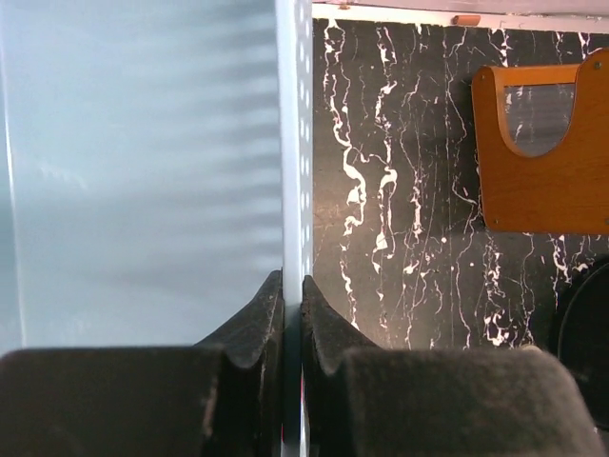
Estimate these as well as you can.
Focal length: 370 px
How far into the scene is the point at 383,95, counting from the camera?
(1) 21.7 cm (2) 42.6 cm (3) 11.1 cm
2
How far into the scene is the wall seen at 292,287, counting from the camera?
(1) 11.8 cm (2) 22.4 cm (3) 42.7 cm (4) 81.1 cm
1
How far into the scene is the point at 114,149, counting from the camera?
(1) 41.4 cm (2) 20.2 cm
2
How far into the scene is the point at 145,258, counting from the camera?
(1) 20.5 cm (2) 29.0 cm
1
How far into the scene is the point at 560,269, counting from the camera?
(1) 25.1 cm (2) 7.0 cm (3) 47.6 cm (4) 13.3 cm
3
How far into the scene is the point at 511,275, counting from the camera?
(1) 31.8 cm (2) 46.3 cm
2
